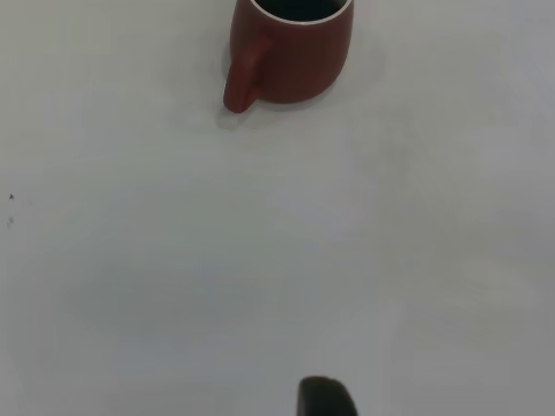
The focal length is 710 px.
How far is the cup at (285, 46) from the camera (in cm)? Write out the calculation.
Real span: about 9.2 cm
Edges: (229, 46), (348, 46)
Apparent span = 348 - 229 = 119 px
Distance from the camera = focal length * real span / apparent span = 710 * 9.2 / 119 = 54.9 cm
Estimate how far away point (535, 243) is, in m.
0.529
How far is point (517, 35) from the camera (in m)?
0.612
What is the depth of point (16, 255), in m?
0.529
